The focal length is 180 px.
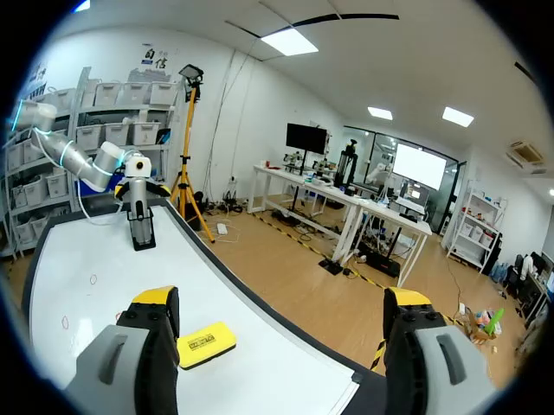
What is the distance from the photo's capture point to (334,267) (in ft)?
6.05

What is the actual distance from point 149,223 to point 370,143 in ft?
19.68

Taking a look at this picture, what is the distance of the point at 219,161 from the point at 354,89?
9.934ft

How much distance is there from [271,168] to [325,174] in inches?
37.00

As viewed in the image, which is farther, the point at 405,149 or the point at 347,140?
the point at 347,140

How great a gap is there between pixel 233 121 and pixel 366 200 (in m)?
2.28

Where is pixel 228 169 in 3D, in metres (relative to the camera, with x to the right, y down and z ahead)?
(-0.867, -0.703, 2.874)

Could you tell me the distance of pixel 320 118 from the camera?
4.30 m

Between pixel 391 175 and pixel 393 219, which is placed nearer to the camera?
pixel 393 219

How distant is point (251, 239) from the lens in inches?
82.27

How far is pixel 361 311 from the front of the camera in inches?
50.21

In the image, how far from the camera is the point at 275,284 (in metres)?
1.49

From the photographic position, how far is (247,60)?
2247 mm

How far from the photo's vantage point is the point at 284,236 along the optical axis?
91.80 inches

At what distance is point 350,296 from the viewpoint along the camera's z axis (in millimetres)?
1459

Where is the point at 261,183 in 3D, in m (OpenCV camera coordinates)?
(-0.383, -0.544, 3.522)

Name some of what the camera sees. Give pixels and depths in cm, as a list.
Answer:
- eraser [206,343]: 21.2 cm
